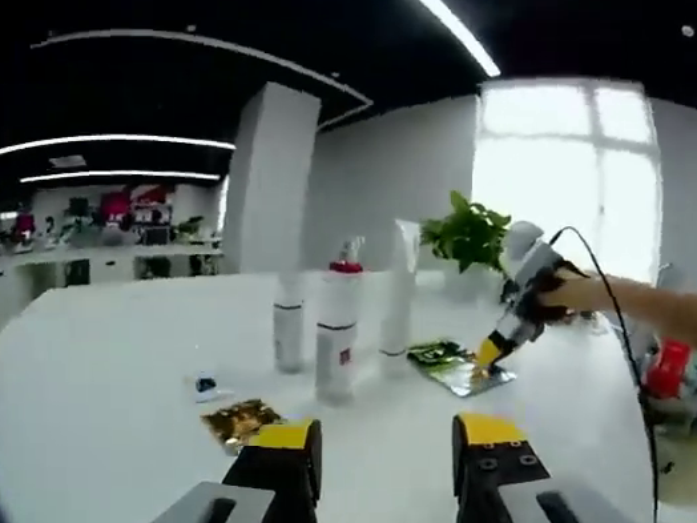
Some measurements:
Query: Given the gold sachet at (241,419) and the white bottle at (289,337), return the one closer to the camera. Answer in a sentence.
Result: The gold sachet at (241,419) and the white bottle at (289,337) differ in depth, and the closer of them is the gold sachet.
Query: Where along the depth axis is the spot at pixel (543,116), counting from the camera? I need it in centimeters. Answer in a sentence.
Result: From the viewpoint of this photo, the spot at pixel (543,116) is 180.7 cm away.
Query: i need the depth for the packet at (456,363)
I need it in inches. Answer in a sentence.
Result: Relative to the camera, the packet at (456,363) sits at a depth of 14.1 in.
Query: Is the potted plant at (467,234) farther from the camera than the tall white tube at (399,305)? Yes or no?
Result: yes
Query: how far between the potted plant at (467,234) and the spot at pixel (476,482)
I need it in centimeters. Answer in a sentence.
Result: The spot at pixel (476,482) lies at a distance from the potted plant at (467,234) of about 92.6 cm.
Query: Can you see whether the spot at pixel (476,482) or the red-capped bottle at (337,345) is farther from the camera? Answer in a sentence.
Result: Comparing the spot at pixel (476,482) with the red-capped bottle at (337,345), the object at greater depth is the red-capped bottle at (337,345).
